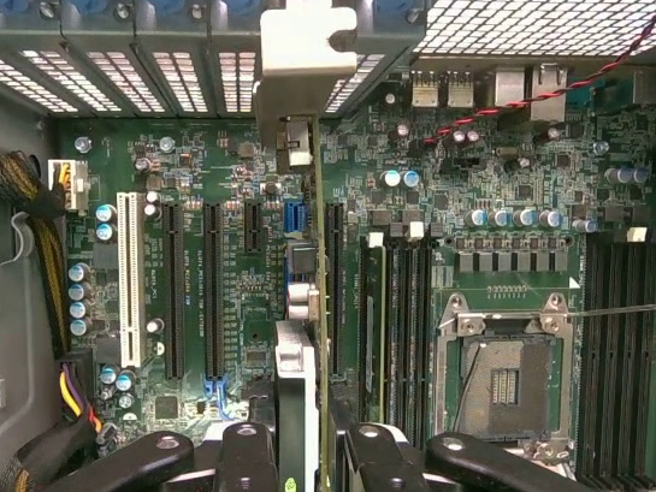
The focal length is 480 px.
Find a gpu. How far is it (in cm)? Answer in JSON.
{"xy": [297, 366], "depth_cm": 13.9}
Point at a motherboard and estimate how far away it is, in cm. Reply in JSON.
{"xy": [211, 175], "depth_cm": 24.2}
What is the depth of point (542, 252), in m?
0.253
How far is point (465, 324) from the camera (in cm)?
24.7
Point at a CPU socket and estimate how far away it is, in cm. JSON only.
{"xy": [507, 379], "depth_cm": 25.6}
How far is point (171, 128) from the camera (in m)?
0.239
